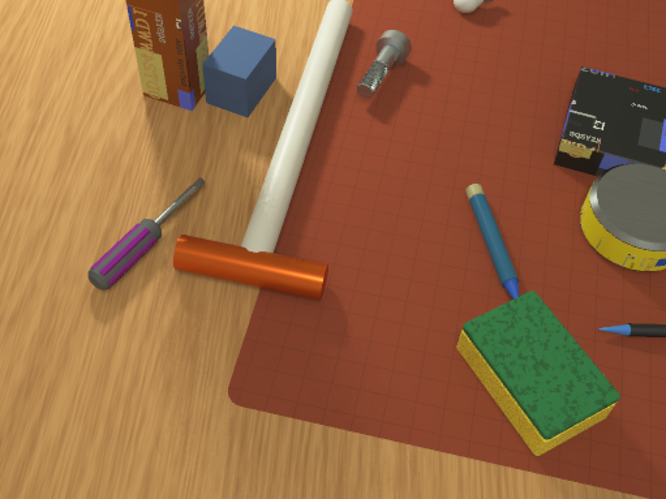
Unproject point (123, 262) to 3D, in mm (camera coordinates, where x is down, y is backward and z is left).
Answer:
(9, -615, 152)

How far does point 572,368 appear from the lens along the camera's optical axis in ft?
1.844

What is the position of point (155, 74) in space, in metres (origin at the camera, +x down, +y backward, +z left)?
(-0.147, -0.711, 0.149)

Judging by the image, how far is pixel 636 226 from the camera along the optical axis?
0.631m

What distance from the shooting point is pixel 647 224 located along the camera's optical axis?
0.633 metres

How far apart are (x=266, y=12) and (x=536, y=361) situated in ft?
1.436

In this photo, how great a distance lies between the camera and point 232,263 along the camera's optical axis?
609mm

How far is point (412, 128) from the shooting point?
72.9 centimetres

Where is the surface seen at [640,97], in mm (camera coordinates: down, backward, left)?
(-129, -722, -260)

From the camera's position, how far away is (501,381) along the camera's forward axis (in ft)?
1.834

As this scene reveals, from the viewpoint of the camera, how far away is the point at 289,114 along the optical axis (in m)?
0.704

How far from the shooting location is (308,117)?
2.293 feet

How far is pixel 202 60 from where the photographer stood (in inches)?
28.18
